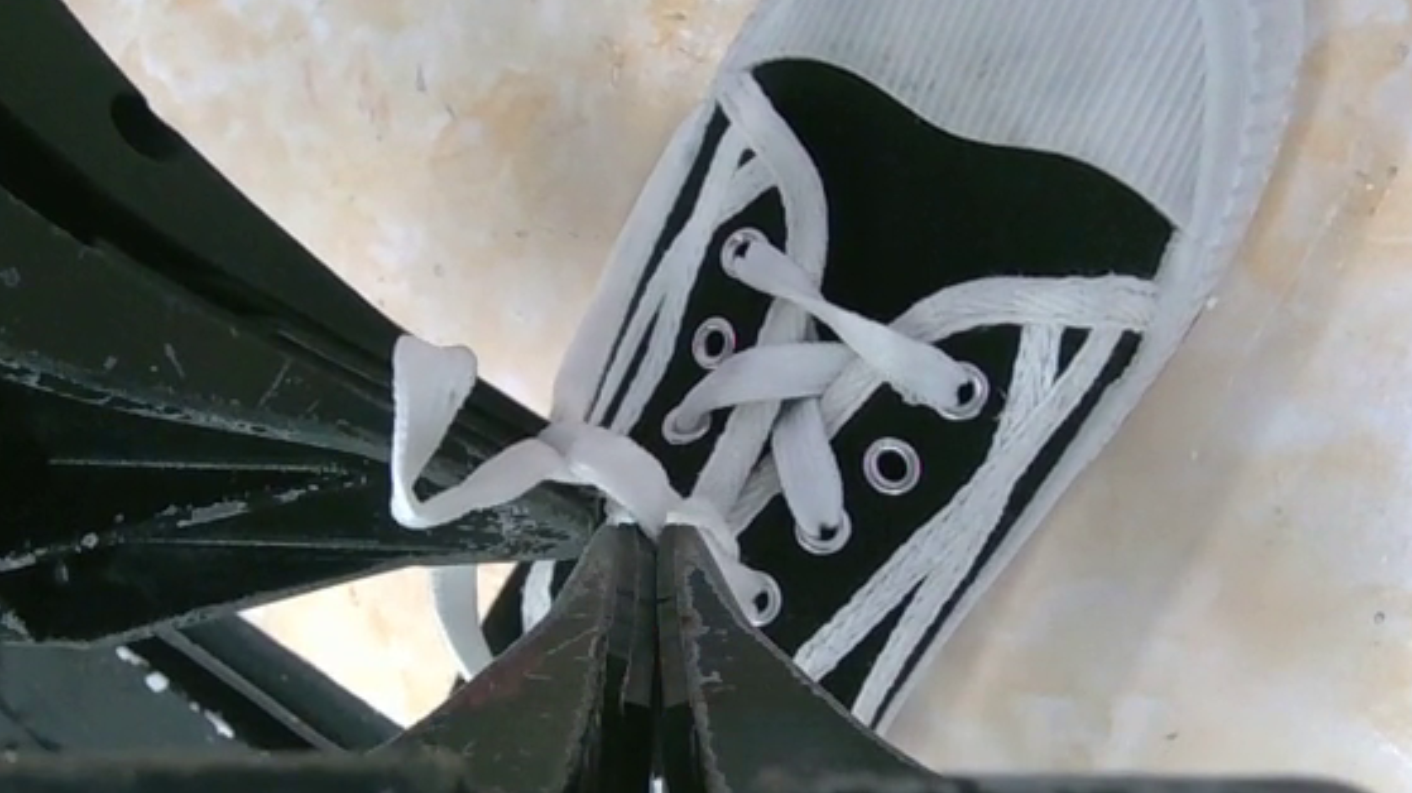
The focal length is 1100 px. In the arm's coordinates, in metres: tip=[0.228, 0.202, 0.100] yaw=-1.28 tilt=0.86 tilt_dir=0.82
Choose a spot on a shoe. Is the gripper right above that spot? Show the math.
Shoe: pixel (945, 205)
Going straight down, the gripper lands at: (747, 502)
Gap right in the image ≈ 0.025 m
Gap up in the image ≈ 0.047 m
Image right, in the arm's axes = (cos(yaw), sin(yaw)) = (cos(-1.28), sin(-1.28)) = (0.287, -0.958)
Image up, in the arm's axes = (-sin(yaw), cos(yaw)) = (0.958, 0.287)
Move = gap right * image right + gap up * image up = 0.025 * (0.287, -0.958) + 0.047 * (0.958, 0.287) = (0.052, -0.010) m
Target = tip + move = (0.228, 0.202) + (0.052, -0.010) = (0.280, 0.192) m
Length of the move = sqrt(0.052^2 + (-0.010)^2) = 0.053 m
Lined up (within 0.02 m)? 0.053 >= 0.02, so no
